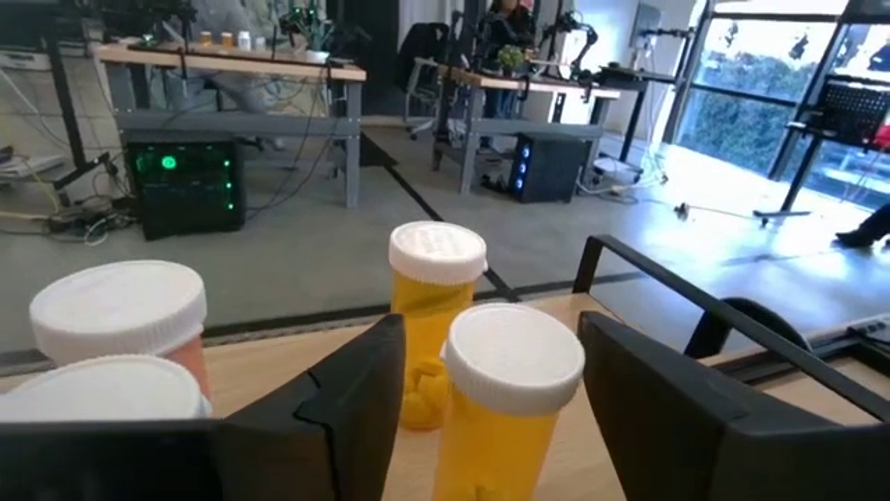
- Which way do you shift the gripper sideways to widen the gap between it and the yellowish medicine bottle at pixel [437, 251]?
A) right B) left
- A) right
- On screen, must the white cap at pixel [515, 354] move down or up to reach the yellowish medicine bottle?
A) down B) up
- B) up
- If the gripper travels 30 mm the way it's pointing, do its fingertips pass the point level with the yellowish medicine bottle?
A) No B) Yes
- B) Yes
